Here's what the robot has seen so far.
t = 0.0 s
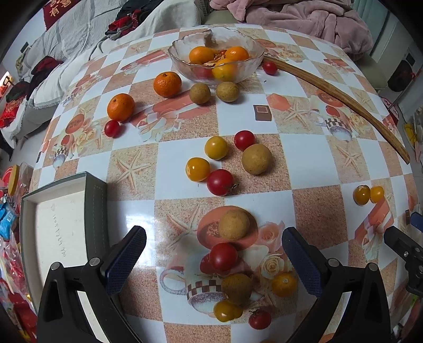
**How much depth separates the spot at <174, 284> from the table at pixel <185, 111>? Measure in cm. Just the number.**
5.8

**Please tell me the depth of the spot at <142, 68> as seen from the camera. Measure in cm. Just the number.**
22.5

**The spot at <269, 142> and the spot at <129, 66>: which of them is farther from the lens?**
spot at <129, 66>

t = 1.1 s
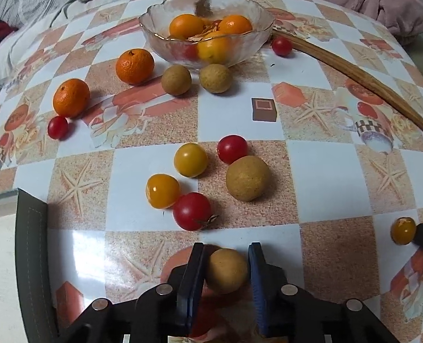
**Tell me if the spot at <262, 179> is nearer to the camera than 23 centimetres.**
Yes

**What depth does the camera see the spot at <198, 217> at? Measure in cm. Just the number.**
11.6

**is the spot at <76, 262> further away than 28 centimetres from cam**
No

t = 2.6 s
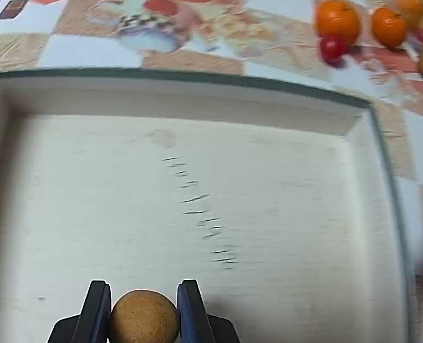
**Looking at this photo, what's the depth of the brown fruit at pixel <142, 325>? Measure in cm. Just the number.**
9.8

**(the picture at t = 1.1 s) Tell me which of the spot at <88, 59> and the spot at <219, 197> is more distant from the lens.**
spot at <88, 59>

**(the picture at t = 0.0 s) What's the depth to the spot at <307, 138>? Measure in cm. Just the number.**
16.2

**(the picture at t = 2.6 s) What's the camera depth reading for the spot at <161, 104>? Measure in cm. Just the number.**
17.9

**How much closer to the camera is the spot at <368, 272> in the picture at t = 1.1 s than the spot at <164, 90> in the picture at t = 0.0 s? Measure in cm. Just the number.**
6.2

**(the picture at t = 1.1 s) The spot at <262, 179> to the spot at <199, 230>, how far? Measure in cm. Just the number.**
5.0

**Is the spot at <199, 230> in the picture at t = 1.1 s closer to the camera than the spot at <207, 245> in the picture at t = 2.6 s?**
Yes

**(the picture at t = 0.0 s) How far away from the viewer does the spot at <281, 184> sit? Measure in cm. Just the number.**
14.7

